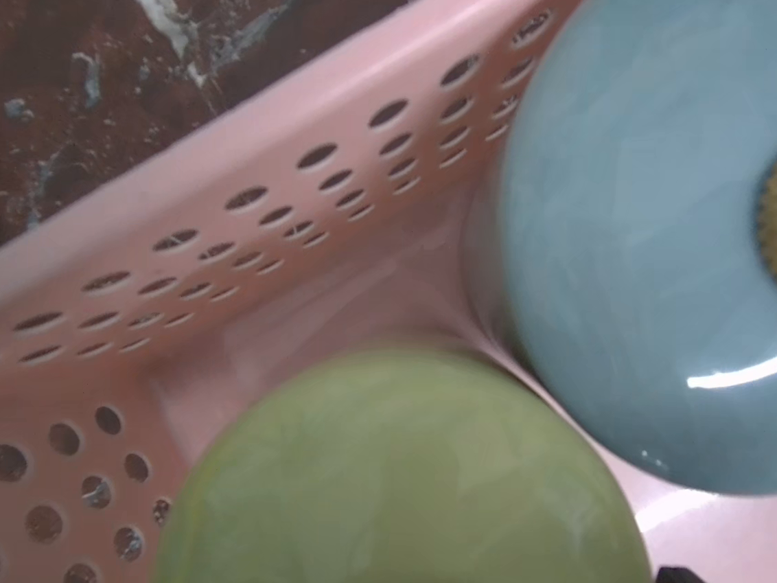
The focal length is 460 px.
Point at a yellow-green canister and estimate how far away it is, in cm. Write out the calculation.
Location: (390, 487)
Endpoints: (160, 544), (644, 544)
Size in pixels = 644 - 160 = 484 px
True size ~ 7.1 cm
Distance = focal length * true size / size in pixels = 460 * 7.1 / 484 = 6.7 cm
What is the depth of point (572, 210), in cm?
6.4
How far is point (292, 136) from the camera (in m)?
0.073
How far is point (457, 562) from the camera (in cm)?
6.1
